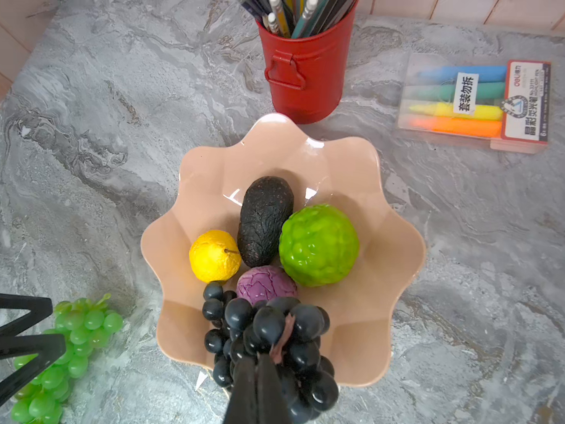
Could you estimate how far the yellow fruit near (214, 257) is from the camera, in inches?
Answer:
9.5 inches
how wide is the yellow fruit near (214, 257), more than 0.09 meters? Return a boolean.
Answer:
False
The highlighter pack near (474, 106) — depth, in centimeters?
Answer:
27.0 centimeters
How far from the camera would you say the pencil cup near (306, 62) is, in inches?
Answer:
9.6 inches
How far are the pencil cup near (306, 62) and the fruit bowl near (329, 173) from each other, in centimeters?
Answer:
10.1 centimeters
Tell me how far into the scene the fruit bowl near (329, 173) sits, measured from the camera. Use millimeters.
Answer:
267 millimeters
